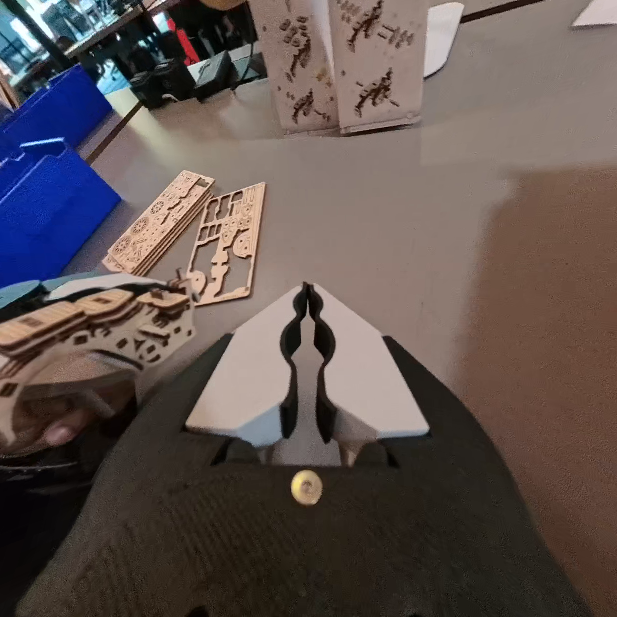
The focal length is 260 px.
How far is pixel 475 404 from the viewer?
0.493 feet

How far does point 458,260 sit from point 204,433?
199 mm

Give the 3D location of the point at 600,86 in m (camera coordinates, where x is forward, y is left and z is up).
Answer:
(0.214, -0.242, 0.183)

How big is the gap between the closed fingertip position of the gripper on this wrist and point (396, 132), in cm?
23.8

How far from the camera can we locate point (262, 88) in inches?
18.10

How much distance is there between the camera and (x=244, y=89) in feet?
1.596

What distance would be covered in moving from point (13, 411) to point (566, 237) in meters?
0.291

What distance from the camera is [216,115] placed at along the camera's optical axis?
18.90 inches

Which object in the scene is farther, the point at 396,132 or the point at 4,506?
the point at 396,132

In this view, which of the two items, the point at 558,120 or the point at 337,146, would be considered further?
the point at 337,146

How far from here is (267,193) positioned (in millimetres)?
315

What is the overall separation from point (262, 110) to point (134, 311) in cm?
44.8

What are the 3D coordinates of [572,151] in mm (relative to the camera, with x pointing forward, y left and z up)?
(198, -202, 120)

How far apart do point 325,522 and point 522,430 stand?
14.7 centimetres

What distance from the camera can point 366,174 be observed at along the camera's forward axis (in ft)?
0.882

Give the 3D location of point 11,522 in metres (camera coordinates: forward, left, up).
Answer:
(0.198, 0.227, -0.163)

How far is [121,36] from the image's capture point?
1879mm

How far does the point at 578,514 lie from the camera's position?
11.8 centimetres

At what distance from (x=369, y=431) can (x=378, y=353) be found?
0.094 feet

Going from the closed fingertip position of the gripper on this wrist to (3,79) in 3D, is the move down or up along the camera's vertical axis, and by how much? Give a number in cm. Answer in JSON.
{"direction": "up", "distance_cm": 64.6}

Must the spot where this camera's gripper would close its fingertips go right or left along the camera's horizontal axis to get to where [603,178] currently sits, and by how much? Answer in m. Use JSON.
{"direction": "right", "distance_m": 0.206}

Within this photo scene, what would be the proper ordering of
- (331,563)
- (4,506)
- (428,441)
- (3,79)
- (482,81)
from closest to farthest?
(331,563)
(428,441)
(4,506)
(482,81)
(3,79)

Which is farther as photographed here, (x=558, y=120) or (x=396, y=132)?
(x=396, y=132)

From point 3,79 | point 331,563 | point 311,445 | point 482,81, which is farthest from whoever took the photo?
point 3,79

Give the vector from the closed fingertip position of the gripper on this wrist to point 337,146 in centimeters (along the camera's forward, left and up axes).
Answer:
(15.5, -3.5, 17.8)

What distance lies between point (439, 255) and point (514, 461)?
0.137m

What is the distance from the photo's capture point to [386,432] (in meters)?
0.064
